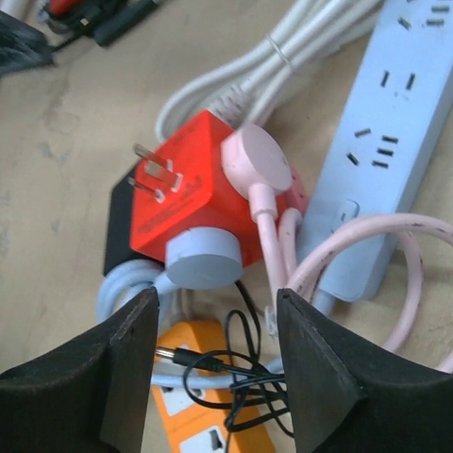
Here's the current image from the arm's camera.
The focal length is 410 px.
To bring the tool in line with the grey power strip, nudge it right.
Depth-wise, along the approach, the grey power strip lies in front of the fingers by 11.8 cm.
